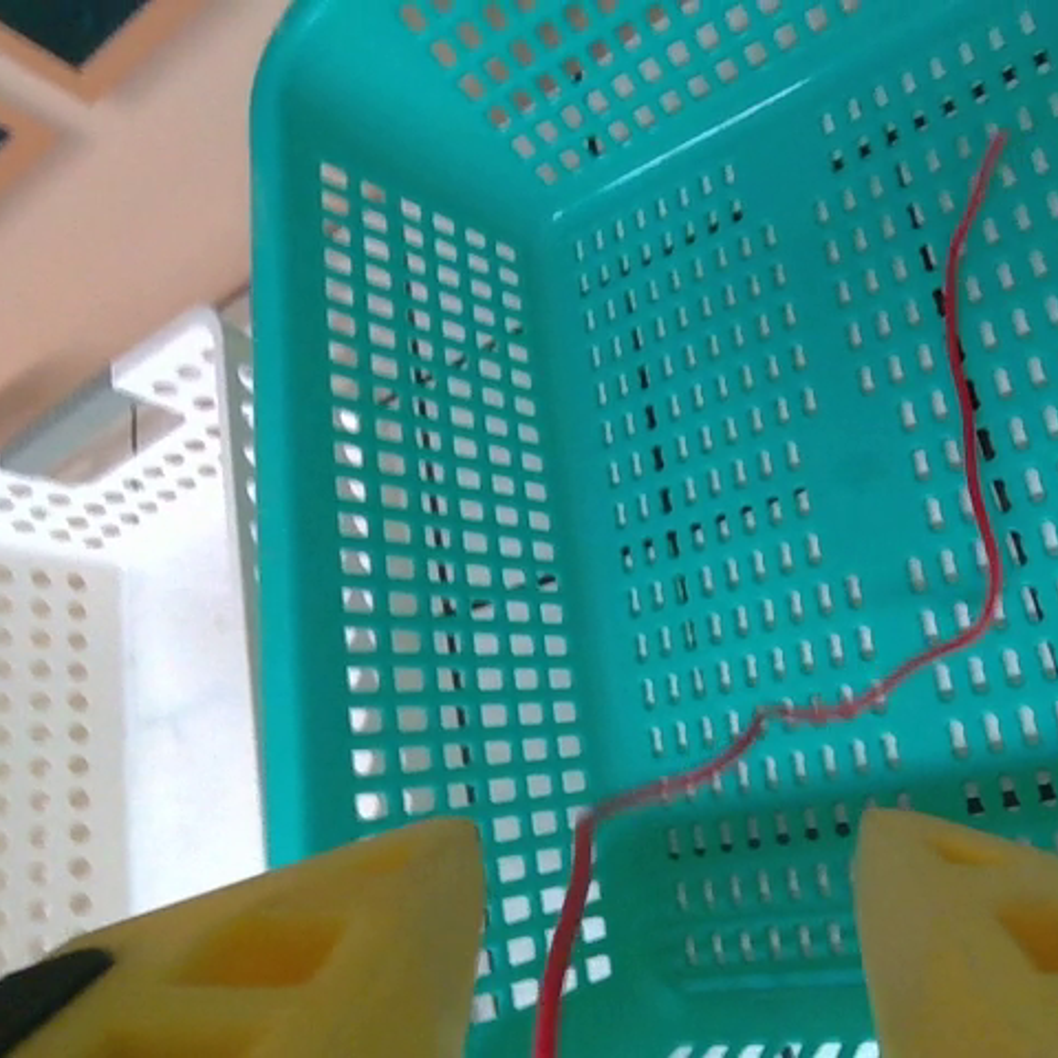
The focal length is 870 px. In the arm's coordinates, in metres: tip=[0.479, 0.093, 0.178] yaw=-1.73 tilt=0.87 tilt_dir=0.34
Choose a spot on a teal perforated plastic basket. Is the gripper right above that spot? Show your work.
Teal perforated plastic basket: at (389, 552)
Where the gripper would land: (969, 810)
Error right in the image ~ -0.132 m
Error up in the image ~ 0.071 m
Image right, in the arm's axes = (cos(yaw), sin(yaw)) = (cos(-1.73), sin(-1.73)) = (-0.159, -0.987)
Image up, in the arm's axes = (-sin(yaw), cos(yaw)) = (0.987, -0.159)
Move = error right * image right + error up * image up = -0.132 * (-0.159, -0.987) + 0.071 * (0.987, -0.159) = (0.091, 0.119) m
Goal = tip + move = (0.479, 0.093) + (0.091, 0.119) = (0.570, 0.212) m
Distance to move = sqrt(0.091**2 + 0.119**2) = 0.150 m
Lined up (within 0.02 m)? 0.150 >= 0.02, so no
